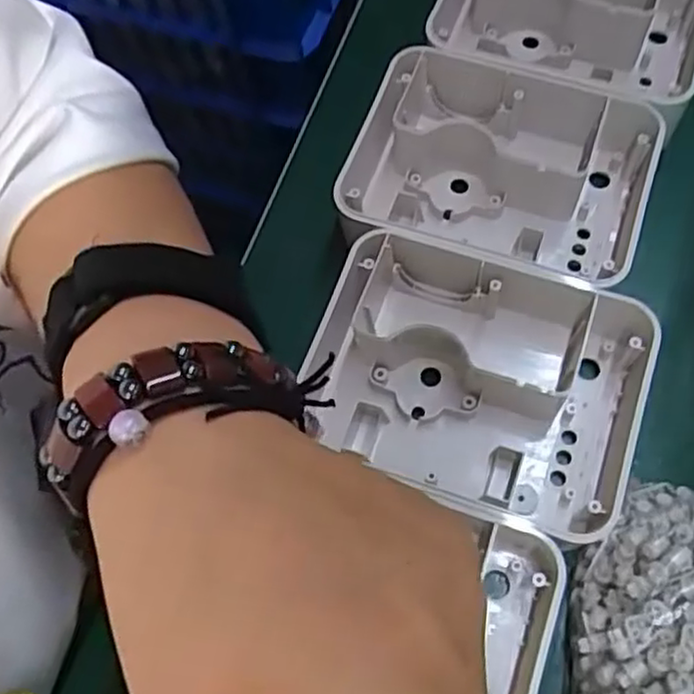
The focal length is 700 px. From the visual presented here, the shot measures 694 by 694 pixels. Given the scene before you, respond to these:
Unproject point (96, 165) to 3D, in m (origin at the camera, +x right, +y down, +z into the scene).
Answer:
(-0.083, -0.061, 0.245)

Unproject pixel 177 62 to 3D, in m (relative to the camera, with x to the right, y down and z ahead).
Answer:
(-0.106, -0.181, 0.459)

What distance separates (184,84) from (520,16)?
233 mm

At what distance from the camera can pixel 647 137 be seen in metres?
0.300

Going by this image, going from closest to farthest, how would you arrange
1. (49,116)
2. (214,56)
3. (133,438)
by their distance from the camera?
1. (133,438)
2. (49,116)
3. (214,56)

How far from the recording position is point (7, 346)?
26.4cm

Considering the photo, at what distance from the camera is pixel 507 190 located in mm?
318

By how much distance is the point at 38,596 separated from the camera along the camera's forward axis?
9.74 inches

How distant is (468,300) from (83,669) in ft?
0.673

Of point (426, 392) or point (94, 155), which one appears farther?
point (426, 392)

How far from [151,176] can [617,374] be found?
7.94 inches

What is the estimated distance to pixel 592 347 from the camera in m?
0.299

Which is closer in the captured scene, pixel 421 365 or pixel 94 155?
pixel 94 155

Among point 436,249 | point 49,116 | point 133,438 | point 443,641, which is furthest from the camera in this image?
point 436,249

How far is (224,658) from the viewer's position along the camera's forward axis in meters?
0.128

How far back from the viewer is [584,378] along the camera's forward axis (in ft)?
0.962

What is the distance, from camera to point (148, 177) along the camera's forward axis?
0.841ft

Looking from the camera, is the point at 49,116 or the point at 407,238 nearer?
the point at 49,116

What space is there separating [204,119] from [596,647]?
0.422m

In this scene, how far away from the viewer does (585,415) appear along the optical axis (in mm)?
289

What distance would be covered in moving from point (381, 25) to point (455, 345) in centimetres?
20.6

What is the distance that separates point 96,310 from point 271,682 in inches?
4.34

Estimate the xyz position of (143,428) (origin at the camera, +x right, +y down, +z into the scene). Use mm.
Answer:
(-42, 17, 154)
